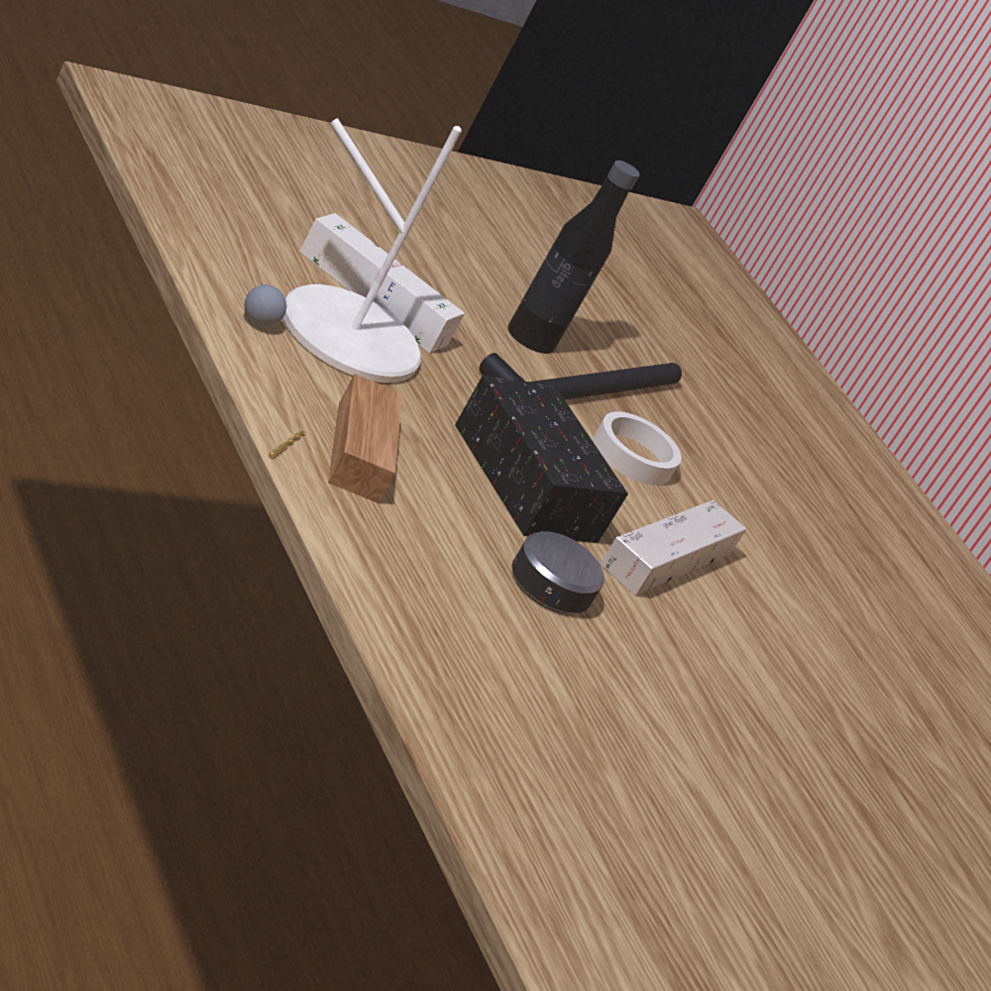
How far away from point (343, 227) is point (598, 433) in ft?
1.166

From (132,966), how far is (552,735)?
1045mm

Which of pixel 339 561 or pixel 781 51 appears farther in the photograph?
pixel 781 51

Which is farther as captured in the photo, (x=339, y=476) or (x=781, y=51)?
(x=781, y=51)

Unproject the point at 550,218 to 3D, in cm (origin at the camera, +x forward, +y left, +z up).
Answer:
(278.8, -7.0, 35.0)

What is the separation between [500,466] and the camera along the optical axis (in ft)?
7.161

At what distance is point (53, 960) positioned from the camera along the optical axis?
268.7 cm

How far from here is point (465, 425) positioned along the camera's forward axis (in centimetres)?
223.8

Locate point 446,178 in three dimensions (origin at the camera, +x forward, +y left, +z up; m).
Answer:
(2.736, 0.061, 0.393)

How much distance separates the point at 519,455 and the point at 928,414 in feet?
2.329

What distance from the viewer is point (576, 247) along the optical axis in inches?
94.66

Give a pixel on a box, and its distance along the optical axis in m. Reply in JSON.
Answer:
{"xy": [540, 459], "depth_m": 2.138}

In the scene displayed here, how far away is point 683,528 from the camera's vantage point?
2225mm

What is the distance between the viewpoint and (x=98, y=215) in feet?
13.783

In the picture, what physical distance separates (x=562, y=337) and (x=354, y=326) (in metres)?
0.333

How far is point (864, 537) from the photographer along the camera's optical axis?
2484 mm

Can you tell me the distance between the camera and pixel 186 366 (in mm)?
3917

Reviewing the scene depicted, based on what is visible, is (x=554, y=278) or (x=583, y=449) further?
(x=554, y=278)
